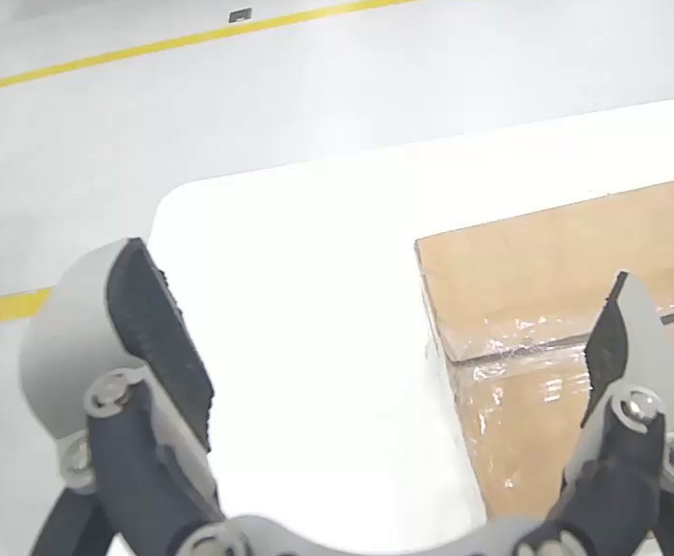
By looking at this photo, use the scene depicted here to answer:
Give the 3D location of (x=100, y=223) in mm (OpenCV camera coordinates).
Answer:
(-731, -169, 1475)

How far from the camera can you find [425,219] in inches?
20.51

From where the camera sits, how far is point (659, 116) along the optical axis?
525 mm

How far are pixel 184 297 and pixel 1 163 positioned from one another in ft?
5.356

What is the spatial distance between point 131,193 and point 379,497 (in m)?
1.394

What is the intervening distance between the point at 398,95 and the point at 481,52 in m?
0.363

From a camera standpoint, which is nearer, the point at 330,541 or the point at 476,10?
the point at 330,541

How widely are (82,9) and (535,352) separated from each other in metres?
2.678

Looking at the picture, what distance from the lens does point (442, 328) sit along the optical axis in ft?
0.937

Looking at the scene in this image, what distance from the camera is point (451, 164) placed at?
0.552 metres

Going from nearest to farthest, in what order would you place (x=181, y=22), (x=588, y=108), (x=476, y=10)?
(x=588, y=108) < (x=476, y=10) < (x=181, y=22)

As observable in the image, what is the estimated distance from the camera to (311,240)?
0.538 m

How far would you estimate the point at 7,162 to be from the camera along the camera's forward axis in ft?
5.597

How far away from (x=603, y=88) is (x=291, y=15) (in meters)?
1.256

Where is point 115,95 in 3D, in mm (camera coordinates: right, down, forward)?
(-852, -703, 1794)

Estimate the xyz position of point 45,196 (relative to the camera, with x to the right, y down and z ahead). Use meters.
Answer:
(-0.967, -0.270, 1.584)

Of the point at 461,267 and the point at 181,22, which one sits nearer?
the point at 461,267

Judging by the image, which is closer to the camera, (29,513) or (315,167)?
(315,167)

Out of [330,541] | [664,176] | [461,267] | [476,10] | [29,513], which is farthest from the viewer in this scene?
[476,10]

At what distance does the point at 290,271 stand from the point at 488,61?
1.385 m

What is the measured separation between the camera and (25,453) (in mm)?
1164

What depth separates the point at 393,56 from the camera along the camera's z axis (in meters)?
1.629

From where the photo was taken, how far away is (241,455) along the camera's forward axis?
1.434 feet
